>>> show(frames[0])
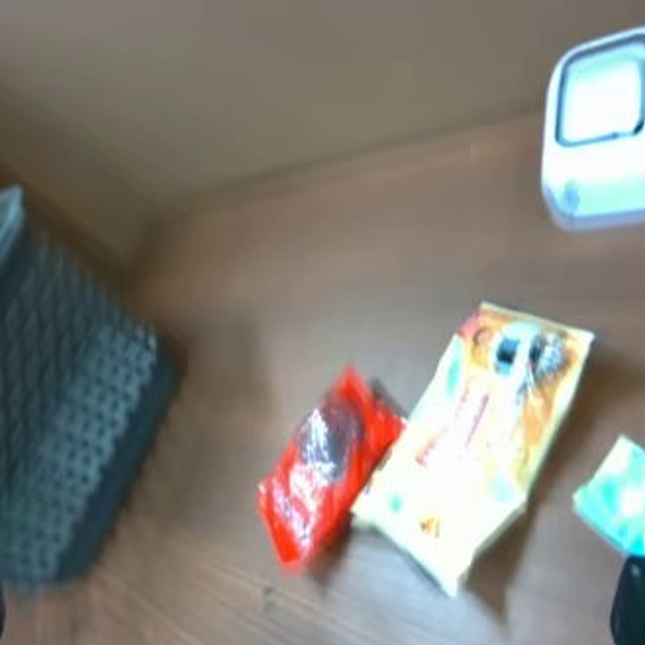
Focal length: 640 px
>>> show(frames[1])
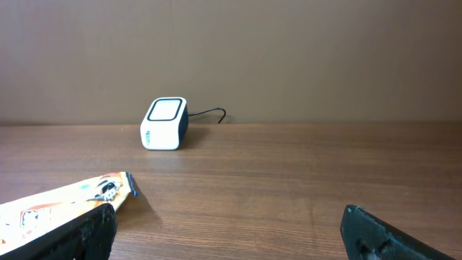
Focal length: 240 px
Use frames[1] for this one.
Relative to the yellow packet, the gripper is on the right.
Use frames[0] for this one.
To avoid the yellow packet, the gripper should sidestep left.
